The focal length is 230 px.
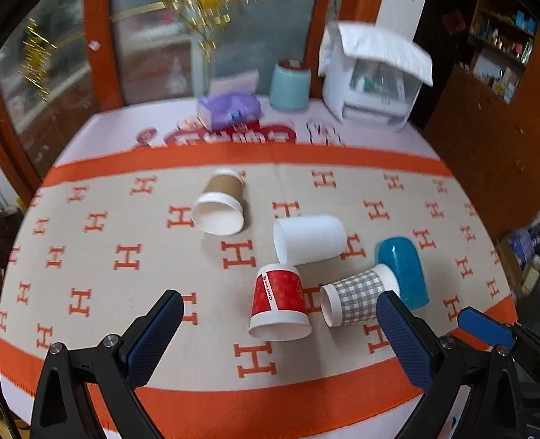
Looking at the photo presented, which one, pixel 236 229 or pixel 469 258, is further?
pixel 469 258

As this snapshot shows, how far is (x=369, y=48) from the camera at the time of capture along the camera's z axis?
1.276 ft

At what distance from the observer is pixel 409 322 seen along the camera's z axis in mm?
76

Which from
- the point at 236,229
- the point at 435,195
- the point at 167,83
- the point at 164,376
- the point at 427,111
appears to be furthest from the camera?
the point at 427,111

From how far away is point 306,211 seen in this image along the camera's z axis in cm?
38.6

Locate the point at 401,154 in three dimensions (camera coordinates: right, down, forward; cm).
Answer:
(35.9, -18.1, 54.2)

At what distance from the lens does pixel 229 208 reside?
1.017ft

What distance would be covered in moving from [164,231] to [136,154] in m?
0.238

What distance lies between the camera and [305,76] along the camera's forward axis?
516mm

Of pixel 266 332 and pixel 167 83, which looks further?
pixel 167 83

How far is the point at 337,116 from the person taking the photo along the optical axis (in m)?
0.593

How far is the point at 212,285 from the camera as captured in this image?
29.4cm

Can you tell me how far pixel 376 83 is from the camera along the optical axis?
0.496 meters

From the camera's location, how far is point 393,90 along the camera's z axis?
0.505 metres

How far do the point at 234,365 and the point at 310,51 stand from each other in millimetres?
780

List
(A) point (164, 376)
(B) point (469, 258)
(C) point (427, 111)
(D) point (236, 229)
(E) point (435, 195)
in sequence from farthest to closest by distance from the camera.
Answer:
(C) point (427, 111) → (E) point (435, 195) → (B) point (469, 258) → (D) point (236, 229) → (A) point (164, 376)

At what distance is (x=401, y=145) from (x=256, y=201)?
49.0 centimetres

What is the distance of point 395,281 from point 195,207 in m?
0.274

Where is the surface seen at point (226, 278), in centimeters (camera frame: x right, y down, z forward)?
(-6.0, 8.0, 30.1)

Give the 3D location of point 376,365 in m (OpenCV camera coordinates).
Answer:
(0.142, 0.195, 0.239)

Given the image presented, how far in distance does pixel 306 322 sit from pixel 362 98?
55.0 cm

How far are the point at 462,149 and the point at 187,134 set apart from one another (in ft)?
6.771

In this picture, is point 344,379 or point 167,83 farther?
point 167,83
